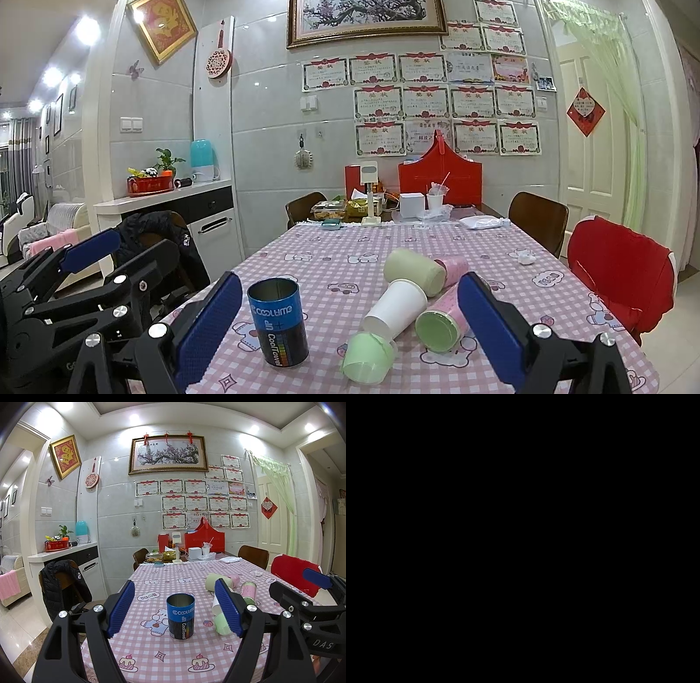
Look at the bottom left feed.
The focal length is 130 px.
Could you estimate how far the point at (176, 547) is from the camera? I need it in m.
It's roughly 1.00 metres from the lens.
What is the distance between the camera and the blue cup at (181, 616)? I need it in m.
Roughly 0.26 metres from the viewpoint.
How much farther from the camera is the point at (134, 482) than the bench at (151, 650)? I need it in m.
By about 1.17 metres.
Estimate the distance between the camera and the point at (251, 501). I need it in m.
Roughly 1.46 metres.
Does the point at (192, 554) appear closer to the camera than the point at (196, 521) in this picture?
yes
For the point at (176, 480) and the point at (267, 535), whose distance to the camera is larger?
Looks like the point at (267, 535).
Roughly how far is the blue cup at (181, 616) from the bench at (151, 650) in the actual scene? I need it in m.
Estimated: 0.12 metres.
